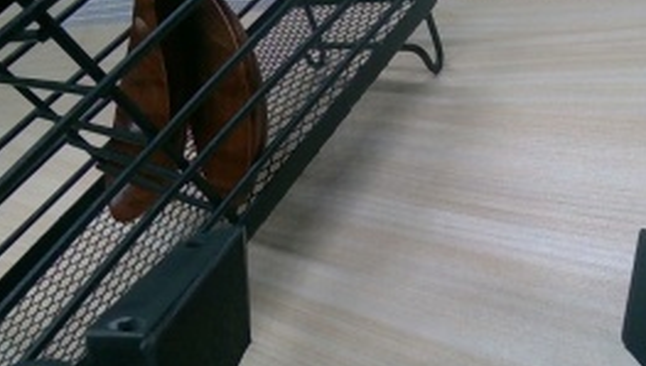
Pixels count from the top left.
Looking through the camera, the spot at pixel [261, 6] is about 30.0 cm away.
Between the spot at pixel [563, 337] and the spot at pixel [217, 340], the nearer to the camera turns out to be the spot at pixel [217, 340].
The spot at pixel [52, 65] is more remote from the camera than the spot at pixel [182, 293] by 33.1 cm.
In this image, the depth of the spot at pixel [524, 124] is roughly 16.7 cm.
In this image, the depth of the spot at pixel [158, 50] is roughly 15.4 cm.
